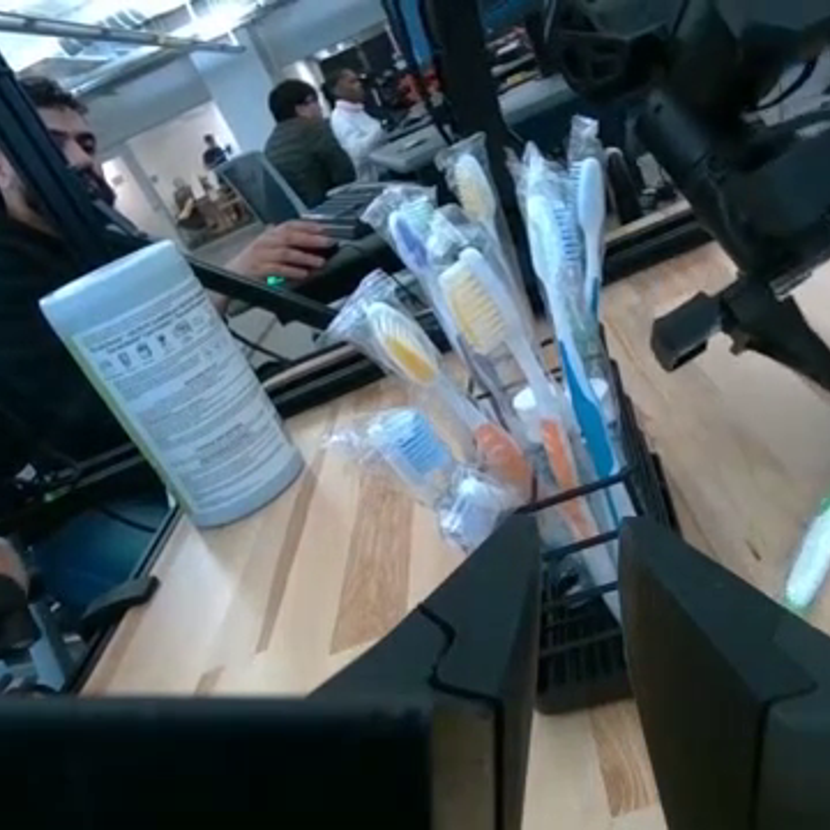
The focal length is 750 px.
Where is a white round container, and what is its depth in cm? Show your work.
Location: (134, 321)
Edge pixels: (101, 267), (255, 508)
Size in pixels = sqrt((255 - 101)**2 + (508 - 267)**2) = 286 px
Actual size ~ 21.3 cm
Depth = focal length * actual size / size in pixels = 750 * 21.3 / 286 = 55.9 cm
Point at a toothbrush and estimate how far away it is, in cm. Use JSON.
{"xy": [821, 540], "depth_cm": 32.9}
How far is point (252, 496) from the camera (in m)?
0.605
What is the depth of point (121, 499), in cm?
93.2
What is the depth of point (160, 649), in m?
0.485
